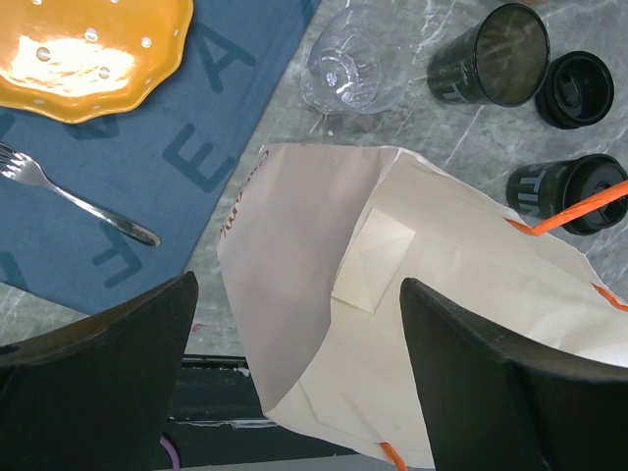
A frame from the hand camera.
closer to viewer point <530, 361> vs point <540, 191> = point <530, 361>
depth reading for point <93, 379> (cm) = 8
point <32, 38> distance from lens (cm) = 30
